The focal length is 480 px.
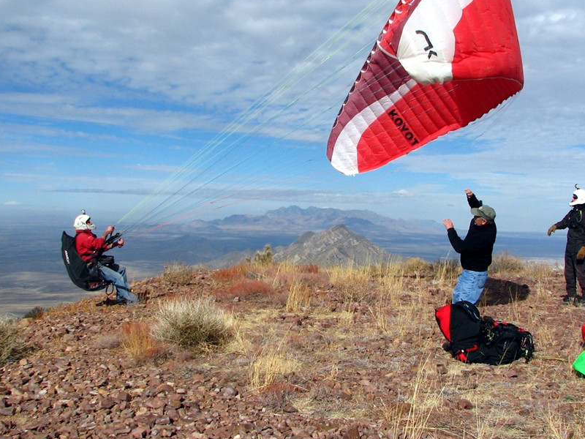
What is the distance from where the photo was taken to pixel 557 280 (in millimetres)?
10401

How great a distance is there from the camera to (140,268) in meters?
50.2

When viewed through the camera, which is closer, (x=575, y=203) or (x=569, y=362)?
(x=569, y=362)

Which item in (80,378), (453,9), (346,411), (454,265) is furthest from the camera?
(454,265)

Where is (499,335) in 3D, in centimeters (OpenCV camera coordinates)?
(232, 129, 545)

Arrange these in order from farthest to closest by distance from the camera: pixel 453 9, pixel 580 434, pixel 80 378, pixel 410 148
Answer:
pixel 410 148
pixel 453 9
pixel 80 378
pixel 580 434

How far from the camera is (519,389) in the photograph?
4444mm

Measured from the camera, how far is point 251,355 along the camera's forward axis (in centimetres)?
549

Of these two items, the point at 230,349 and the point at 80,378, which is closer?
the point at 80,378

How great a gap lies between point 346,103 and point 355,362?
13.4 ft

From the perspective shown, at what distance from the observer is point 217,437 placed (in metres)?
3.54

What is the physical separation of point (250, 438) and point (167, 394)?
1.18 meters

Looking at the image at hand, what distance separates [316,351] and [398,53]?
3.71 meters

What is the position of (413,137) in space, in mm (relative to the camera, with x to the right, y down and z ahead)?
(1836, -1240, 7263)

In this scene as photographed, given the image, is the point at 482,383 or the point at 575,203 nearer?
the point at 482,383

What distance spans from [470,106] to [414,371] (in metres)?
3.99

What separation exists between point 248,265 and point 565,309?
6.72m

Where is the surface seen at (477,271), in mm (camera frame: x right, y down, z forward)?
(2384, 660, 6262)

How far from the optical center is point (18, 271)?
58900 mm

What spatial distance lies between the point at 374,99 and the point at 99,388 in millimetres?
5240

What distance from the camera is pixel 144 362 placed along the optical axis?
17.2ft

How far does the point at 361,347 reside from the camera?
19.2ft

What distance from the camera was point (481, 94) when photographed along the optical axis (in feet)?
22.3
